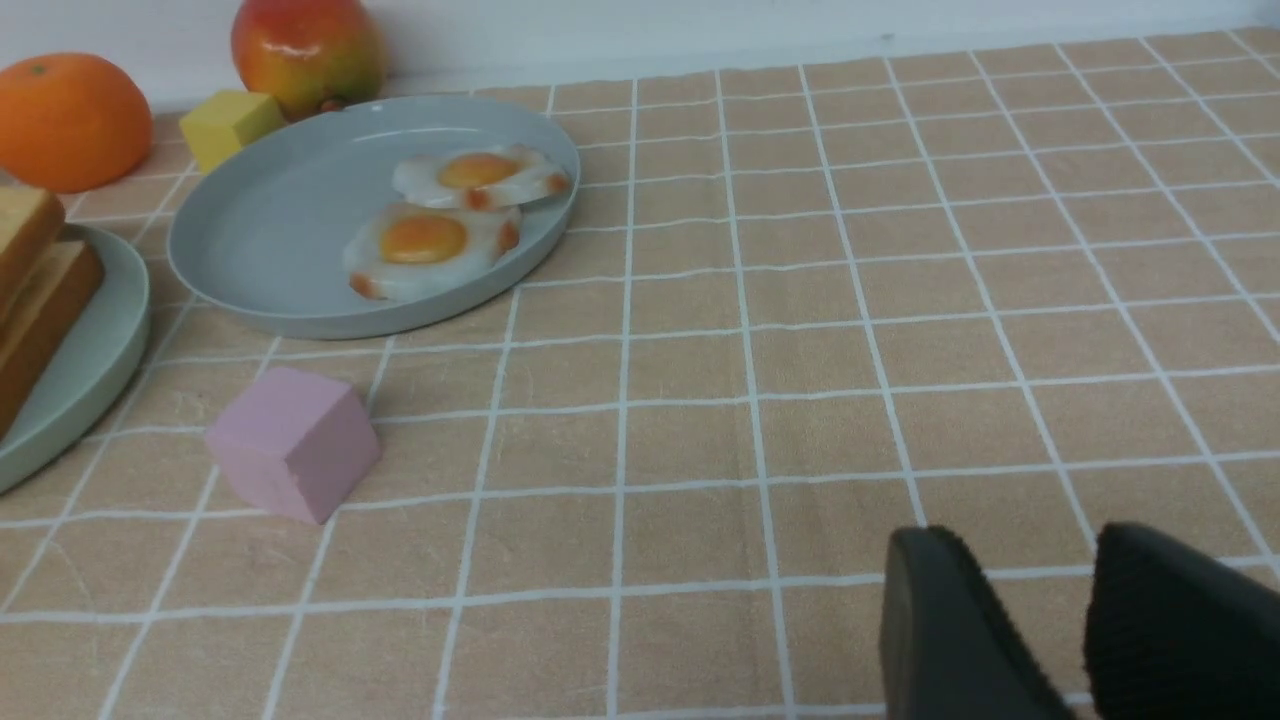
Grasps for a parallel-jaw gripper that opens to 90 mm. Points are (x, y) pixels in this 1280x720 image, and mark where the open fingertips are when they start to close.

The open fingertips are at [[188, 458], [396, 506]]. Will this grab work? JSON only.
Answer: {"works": true}

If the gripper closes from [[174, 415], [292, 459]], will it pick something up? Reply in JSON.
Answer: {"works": false, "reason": "finger_hits_object"}

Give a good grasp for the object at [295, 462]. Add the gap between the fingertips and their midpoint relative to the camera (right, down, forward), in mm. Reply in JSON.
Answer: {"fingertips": [[215, 471], [398, 451]], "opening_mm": 62, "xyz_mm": [-121, 29, 312]}

